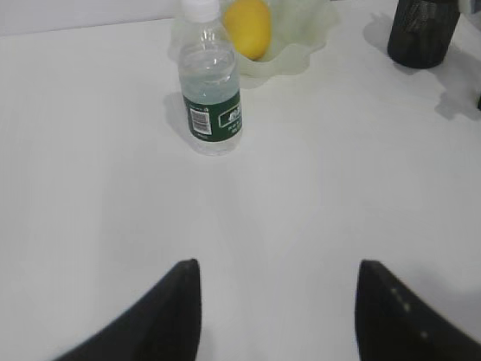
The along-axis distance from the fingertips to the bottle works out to 30.6 cm.
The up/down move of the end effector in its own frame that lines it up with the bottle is 3.7 cm up.
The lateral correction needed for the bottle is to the left.
